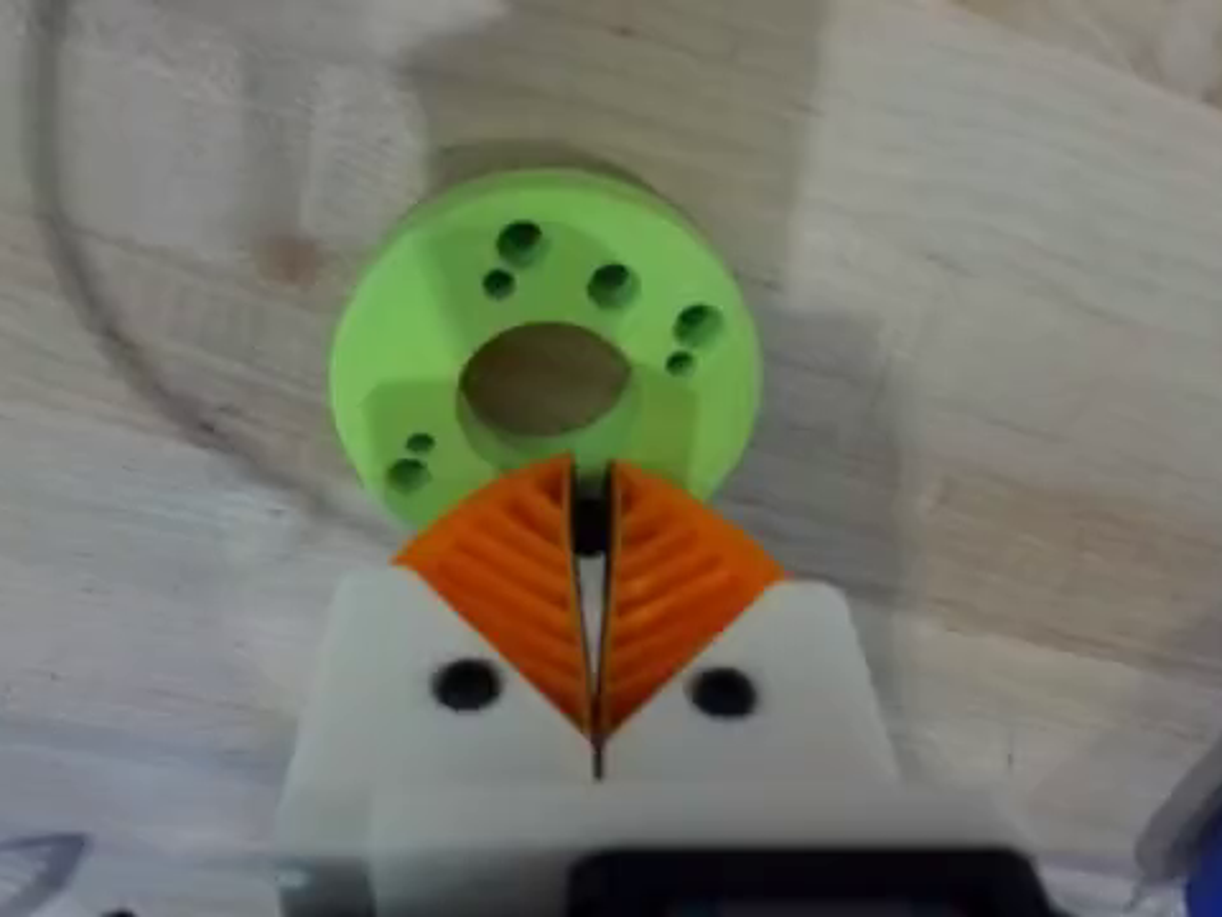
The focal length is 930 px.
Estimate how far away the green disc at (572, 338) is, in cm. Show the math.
True size ≈ 8.2 cm
Endpoints: (333, 362), (748, 321)
Size in pixels = sqrt((748 - 333)^2 + (362 - 321)^2) = 417 px
Distance from the camera = focal length * true size / size in pixels = 930 * 8.2 / 417 = 18.3 cm
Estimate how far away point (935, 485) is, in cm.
23.1
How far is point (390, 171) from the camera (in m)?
0.185
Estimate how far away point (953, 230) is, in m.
0.197
